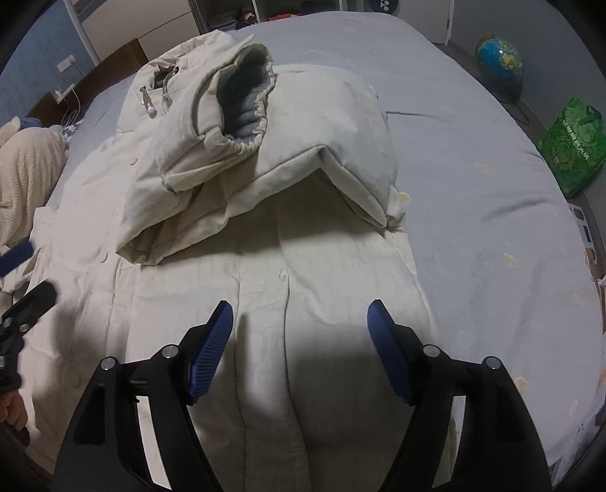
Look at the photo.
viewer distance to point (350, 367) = 10.7 centimeters.
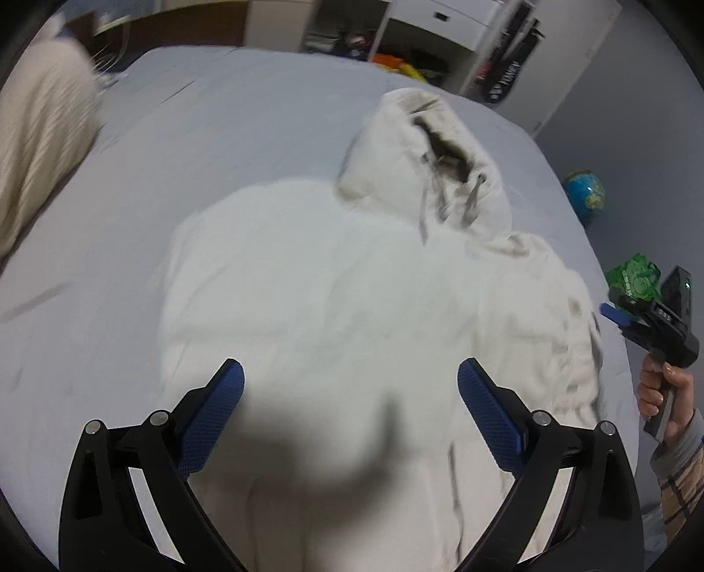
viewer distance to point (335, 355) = 21.1 centimeters.
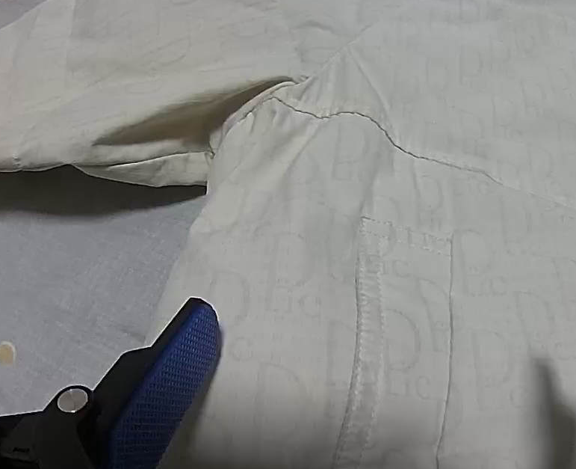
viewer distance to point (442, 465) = 12.0 centimeters.
